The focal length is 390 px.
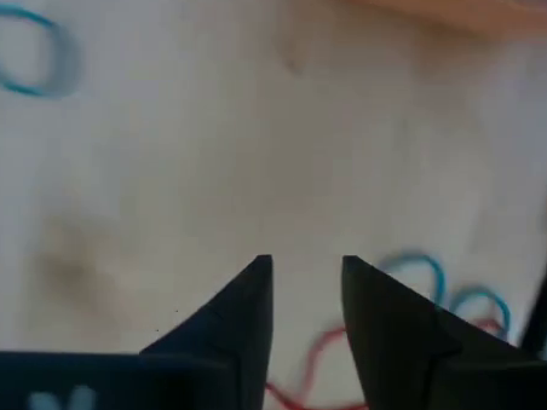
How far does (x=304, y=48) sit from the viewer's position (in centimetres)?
15.3

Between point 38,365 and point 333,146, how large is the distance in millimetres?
142

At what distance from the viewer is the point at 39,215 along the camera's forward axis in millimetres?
152

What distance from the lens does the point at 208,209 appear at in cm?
16.1

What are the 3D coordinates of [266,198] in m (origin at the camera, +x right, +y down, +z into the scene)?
(-0.003, -0.003, 0.164)

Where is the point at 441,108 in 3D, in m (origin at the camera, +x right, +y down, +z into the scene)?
(0.070, -0.041, 0.166)

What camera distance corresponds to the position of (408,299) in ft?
0.255

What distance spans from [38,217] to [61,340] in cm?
5.5

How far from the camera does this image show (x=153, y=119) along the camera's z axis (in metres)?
0.151

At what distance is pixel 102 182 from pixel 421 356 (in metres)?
0.133

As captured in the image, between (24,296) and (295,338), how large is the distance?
0.118m

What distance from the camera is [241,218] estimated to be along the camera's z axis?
0.164m

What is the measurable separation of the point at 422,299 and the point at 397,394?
0.019 meters

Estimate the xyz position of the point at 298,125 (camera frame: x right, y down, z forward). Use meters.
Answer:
(0.010, -0.032, 0.159)

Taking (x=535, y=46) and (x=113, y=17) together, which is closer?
(x=113, y=17)

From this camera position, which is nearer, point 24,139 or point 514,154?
point 24,139

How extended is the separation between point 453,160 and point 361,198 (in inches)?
1.71

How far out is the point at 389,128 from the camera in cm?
16.5

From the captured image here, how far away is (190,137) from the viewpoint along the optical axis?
0.506ft

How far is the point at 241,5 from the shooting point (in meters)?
0.147

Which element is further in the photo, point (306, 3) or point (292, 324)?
point (292, 324)
